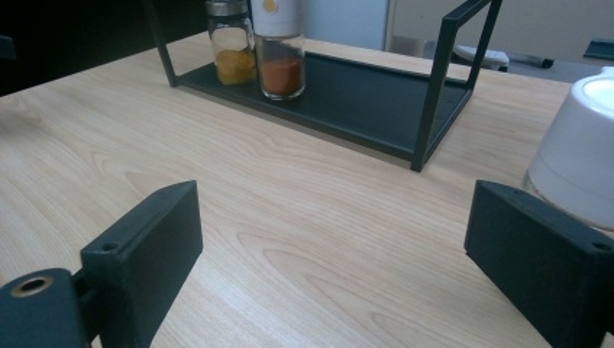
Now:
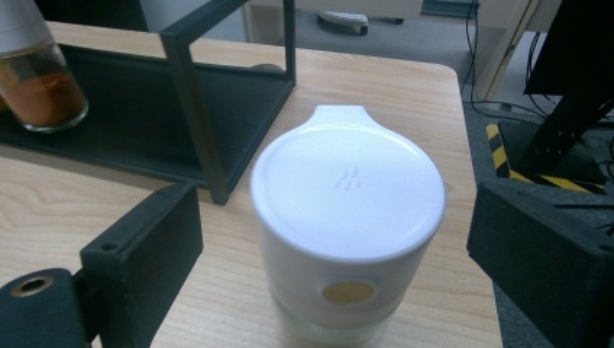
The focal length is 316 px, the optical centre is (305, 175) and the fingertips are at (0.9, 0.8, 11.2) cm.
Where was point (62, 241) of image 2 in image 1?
[295, 171]
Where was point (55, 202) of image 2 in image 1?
[285, 146]
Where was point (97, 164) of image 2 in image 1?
[311, 126]
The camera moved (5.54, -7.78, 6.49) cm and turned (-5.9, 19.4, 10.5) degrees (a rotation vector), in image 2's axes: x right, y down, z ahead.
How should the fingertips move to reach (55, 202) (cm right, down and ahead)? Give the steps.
Same point in image 1: (285, 146)
Lens distortion: small
Corrected for the turn = (285, 146) rotated by (5.9, -19.4, -10.5) degrees = (161, 124)
Shift in x = 161 - 55 = 106 px
Pixels from centre = 161 - 305 = -144 px
Depth = (focal length × move right - pixels from centre × move ahead) / shift = (316 × 5.54 - (-144) × 6.49) / 106 = (1750.64 - (-934.56)) / 106 = 2685.2 / 106 = 25.3 cm
Right of the camera ≈ -20.3 cm
Down from the camera ≈ 2.2 cm
Offset = (right, down, depth) - fingertips = (-20.3, 2.2, 25.3) - (0.9, 0.8, 11.2) = (-21.2, 1.4, 14.1) cm
Between the fingers? no
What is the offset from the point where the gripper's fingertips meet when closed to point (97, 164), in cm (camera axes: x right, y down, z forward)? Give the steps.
Same point in image 1: (311, 126)
Lens distortion: small
Corrected for the turn = (311, 126) rotated by (5.9, -19.4, -10.5) degrees = (187, 98)
Shift in x = 187 - 97 = 90 px
Pixels from centre = 187 - 305 = -118 px
Depth = (focal length × move right - pixels from centre × move ahead) / shift = (316 × 5.54 - (-118) × 6.49) / 90 = (1750.64 - (-765.82)) / 90 = 2516.46 / 90 = 28.0 cm
Right of the camera ≈ -18.7 cm
Down from the camera ≈ -1.0 cm
Offset = (right, down, depth) - fingertips = (-18.7, -1.0, 28.0) - (0.9, 0.8, 11.2) = (-19.6, -1.8, 16.8) cm
Between the fingers? no
